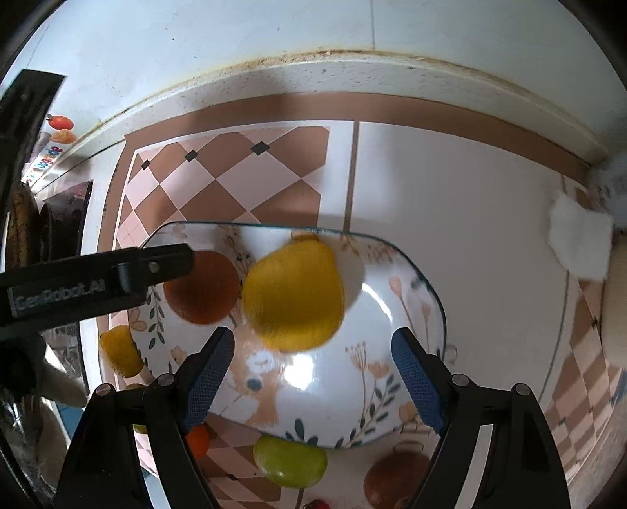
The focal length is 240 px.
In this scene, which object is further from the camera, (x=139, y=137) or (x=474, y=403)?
(x=139, y=137)

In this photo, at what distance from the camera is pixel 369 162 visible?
0.179 m

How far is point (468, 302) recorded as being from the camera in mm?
159

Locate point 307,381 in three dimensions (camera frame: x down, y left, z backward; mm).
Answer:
(90, 4, -175)

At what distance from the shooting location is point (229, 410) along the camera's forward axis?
171mm

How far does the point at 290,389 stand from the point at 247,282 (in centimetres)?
10.3

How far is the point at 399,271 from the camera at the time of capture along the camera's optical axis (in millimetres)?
148

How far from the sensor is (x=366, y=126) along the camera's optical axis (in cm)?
18.0

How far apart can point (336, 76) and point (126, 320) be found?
35.0 centimetres

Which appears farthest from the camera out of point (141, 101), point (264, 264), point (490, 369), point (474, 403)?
point (141, 101)

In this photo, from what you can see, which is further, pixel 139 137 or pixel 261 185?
pixel 139 137

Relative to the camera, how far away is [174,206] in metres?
0.218

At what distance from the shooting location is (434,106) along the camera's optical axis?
166mm

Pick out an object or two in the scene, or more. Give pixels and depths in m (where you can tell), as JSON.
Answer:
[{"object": "white cloth", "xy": [580, 243]}, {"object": "yellow lemon", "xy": [294, 296], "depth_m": 0.119}, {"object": "brown round fruit", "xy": [396, 478]}, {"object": "green fruit", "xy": [290, 462], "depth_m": 0.139}, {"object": "floral white plate", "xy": [392, 313], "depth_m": 0.161}]

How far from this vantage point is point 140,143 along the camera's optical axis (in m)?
0.242

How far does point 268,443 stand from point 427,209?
22.3 centimetres

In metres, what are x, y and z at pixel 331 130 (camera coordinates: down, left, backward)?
(-0.117, -0.017, -0.186)

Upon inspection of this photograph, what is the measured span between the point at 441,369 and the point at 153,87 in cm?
34.7
